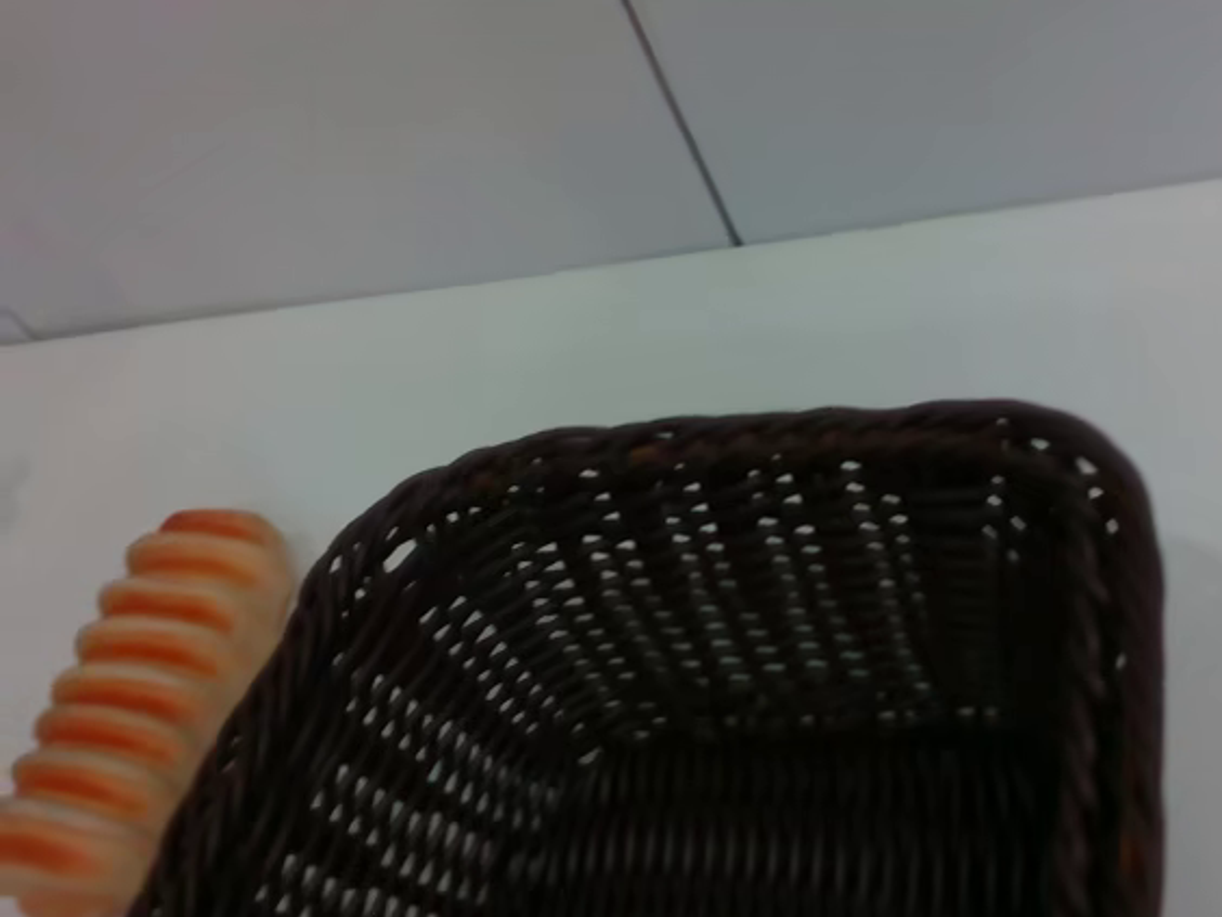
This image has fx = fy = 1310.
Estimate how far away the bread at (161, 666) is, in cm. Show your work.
Real size ~ 13.8 cm
Endpoints: (23, 913), (247, 514)
Size in the image = sqrt((247 - 23)**2 + (913 - 514)**2) = 458 px
Depth = focal length * real size / size in the image = 1310 * 13.8 / 458 = 39.5 cm
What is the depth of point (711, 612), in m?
0.341
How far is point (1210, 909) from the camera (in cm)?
31.1
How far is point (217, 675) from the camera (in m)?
0.412
